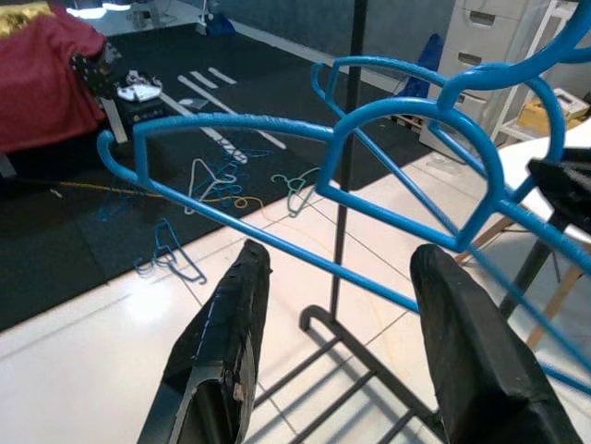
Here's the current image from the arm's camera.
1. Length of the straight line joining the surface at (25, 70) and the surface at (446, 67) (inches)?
56.7 in
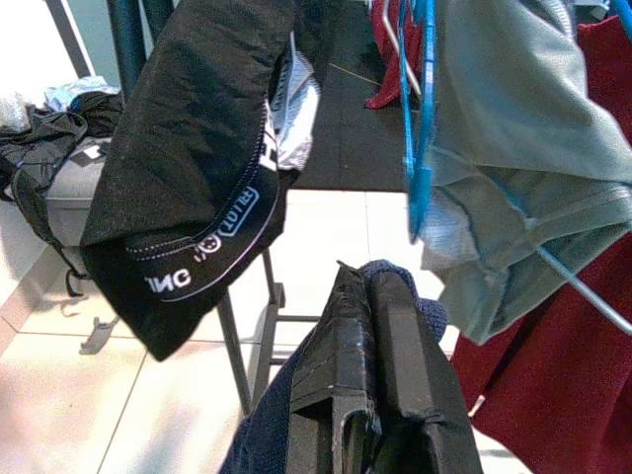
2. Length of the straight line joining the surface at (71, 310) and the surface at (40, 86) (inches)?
21.2 in
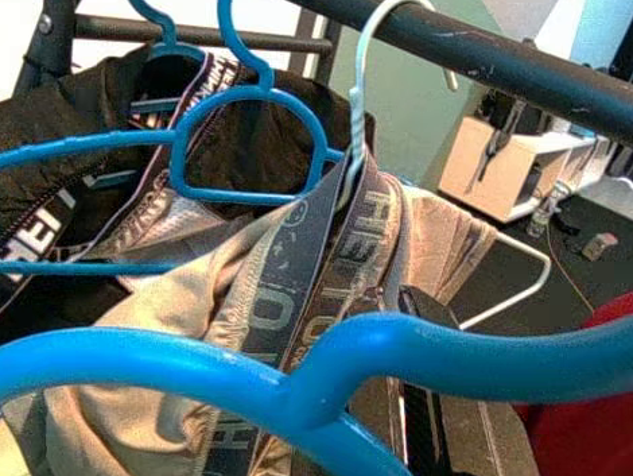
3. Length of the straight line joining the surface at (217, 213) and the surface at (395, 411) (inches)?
10.4 in
